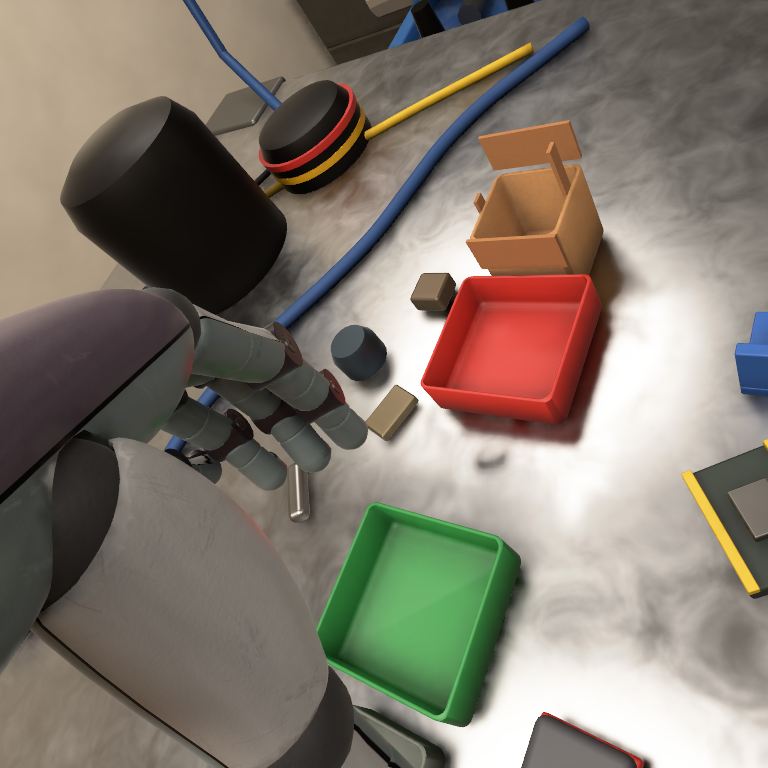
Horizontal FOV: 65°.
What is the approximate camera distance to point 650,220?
0.668 meters

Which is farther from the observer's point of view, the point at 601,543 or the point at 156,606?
the point at 601,543

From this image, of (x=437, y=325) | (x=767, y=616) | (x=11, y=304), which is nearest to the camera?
(x=767, y=616)

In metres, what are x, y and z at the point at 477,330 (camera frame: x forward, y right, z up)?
(0.708, 0.109, 0.062)

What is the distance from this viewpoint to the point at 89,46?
6.424 ft

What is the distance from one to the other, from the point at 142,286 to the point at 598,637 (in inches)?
42.76

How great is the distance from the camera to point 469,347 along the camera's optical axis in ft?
2.299

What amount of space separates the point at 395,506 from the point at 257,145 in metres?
0.973

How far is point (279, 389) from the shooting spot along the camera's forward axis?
0.616ft

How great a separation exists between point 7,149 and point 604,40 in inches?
67.89

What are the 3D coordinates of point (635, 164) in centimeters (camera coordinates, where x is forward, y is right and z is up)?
(72.2, 29.9, 26.1)

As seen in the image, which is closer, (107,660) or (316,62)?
(107,660)

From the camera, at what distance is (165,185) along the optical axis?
86.6cm

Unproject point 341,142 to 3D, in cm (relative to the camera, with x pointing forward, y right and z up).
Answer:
(103.3, -7.2, 41.1)

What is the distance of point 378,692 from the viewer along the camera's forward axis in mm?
549

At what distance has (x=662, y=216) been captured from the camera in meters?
0.662

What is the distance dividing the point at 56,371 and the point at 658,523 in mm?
513

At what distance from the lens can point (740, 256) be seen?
0.589 m

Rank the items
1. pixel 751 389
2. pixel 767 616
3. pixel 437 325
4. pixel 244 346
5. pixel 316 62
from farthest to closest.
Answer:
pixel 316 62 → pixel 437 325 → pixel 751 389 → pixel 767 616 → pixel 244 346

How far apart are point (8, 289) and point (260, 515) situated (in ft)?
5.085

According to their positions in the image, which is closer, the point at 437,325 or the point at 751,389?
the point at 751,389

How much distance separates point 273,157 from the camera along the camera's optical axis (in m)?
1.055

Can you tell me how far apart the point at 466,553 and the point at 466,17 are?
74.67 inches
